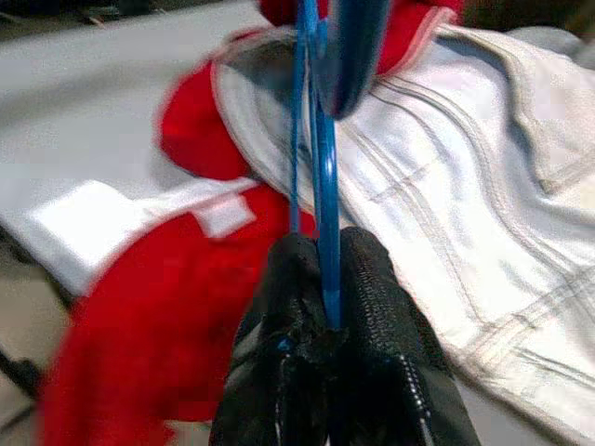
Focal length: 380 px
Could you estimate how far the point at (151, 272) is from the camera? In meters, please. 0.190 m.
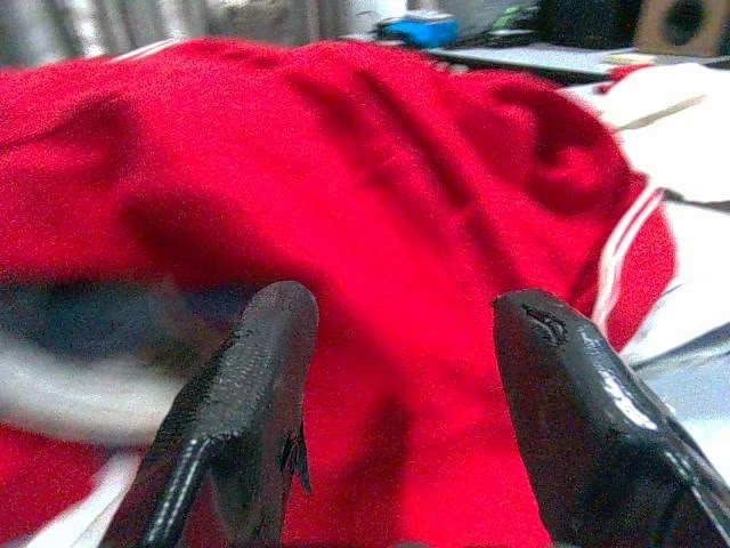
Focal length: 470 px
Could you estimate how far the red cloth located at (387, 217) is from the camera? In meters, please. 0.158 m.
